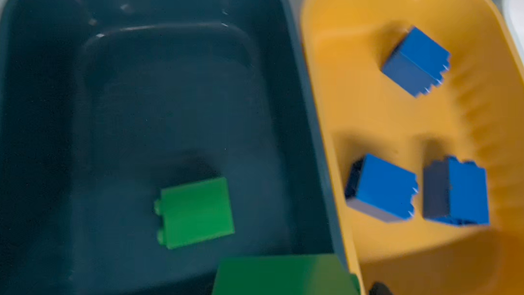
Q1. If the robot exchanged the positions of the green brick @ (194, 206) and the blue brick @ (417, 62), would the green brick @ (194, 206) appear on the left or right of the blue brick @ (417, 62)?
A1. Right

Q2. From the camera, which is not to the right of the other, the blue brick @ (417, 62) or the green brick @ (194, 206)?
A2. The green brick

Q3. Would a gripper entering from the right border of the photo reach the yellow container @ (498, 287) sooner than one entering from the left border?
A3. Yes

